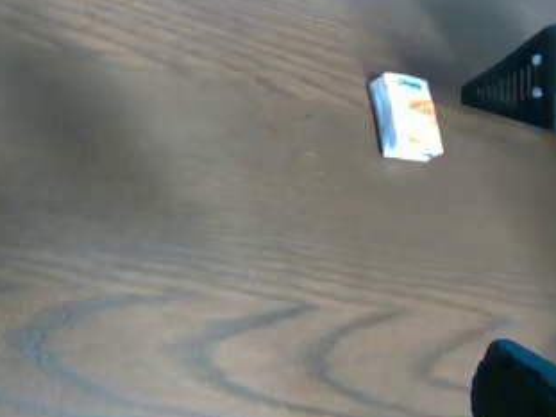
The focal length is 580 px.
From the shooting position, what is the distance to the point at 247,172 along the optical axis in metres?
0.47

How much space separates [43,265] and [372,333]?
0.852ft

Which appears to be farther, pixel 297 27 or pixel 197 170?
pixel 297 27

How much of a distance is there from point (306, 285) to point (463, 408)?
0.17m

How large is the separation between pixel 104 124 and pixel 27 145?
0.06 metres

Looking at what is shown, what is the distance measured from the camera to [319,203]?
0.49 m

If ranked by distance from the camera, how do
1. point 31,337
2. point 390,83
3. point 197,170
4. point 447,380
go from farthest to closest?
point 390,83
point 447,380
point 197,170
point 31,337

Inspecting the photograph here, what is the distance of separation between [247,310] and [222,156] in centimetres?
12.1

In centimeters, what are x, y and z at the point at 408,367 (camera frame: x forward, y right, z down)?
(48.9, 10.0, 12.5)

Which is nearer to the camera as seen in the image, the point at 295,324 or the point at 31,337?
the point at 31,337

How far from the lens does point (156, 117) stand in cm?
44.2

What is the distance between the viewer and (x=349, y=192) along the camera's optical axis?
0.51 m

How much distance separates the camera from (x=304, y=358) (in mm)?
447

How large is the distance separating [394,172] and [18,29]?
34.1 centimetres

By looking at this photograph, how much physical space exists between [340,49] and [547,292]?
11.75 inches

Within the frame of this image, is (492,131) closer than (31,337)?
No

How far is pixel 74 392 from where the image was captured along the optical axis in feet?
1.19

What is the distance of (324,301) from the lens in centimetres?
46.8

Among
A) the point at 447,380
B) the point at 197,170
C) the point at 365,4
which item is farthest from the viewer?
the point at 365,4

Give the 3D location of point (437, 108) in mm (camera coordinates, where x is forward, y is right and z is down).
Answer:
(591, 153, -99)

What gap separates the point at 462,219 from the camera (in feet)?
1.85

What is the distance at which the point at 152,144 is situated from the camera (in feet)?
1.42

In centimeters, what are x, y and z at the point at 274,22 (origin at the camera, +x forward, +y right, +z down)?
(52.4, -0.4, -17.0)
